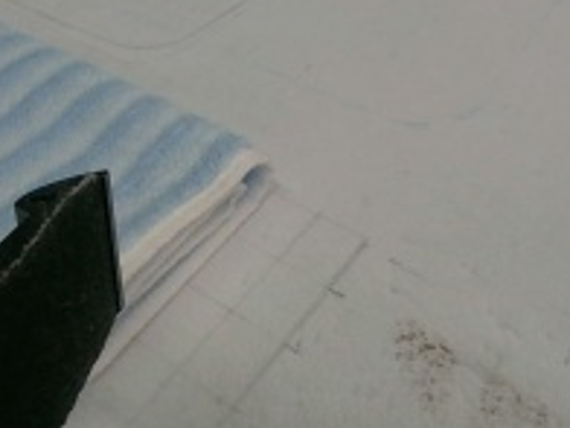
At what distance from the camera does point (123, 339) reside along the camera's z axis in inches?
7.38

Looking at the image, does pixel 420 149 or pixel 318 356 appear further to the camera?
pixel 420 149

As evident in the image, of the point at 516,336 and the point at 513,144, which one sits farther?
the point at 513,144

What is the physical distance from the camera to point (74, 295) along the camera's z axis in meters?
0.090

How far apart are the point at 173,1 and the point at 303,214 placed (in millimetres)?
160

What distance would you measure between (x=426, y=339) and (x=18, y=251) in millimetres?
136

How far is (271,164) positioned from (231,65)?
0.067m

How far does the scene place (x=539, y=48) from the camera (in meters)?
0.291

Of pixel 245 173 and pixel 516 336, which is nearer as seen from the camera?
pixel 516 336

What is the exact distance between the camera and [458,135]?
0.816 ft

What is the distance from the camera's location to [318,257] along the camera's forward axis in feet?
0.683

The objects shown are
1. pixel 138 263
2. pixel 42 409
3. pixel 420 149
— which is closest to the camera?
pixel 42 409

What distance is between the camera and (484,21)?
307 millimetres

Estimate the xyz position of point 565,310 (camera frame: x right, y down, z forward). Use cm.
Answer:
(8.6, 2.9, 19.3)

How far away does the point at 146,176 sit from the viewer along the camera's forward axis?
0.720 ft

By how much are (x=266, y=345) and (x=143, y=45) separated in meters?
0.168

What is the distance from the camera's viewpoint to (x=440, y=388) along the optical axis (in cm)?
17.7

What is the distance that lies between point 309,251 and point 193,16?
15.8 centimetres

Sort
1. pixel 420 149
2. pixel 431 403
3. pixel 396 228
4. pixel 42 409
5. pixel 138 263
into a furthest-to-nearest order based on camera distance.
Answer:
pixel 420 149 > pixel 396 228 > pixel 138 263 > pixel 431 403 > pixel 42 409

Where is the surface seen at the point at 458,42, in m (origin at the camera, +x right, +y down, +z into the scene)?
(0.083, -0.082, 0.295)

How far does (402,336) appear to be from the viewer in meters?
0.188

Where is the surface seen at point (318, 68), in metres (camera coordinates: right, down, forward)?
(0.015, -0.065, 0.280)

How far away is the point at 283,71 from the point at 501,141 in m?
0.098
